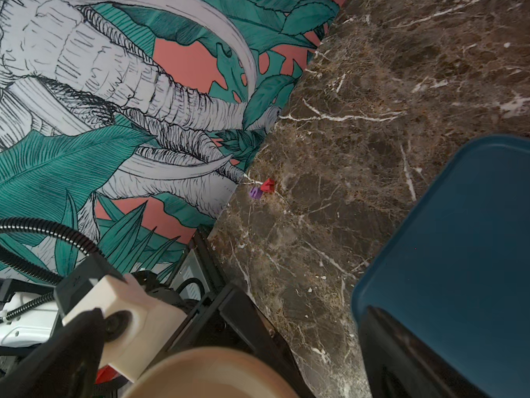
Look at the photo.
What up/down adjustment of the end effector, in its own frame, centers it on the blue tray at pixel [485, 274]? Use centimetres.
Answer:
Go 11.5 centimetres down.
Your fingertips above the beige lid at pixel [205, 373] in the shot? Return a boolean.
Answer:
True.
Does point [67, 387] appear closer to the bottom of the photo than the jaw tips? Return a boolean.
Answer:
True.
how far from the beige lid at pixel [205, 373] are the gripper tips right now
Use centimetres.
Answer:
It measures 1.7 centimetres.
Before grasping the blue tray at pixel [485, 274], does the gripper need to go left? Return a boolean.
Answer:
False
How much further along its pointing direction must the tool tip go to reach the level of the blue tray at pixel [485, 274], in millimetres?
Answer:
It's 136 millimetres.
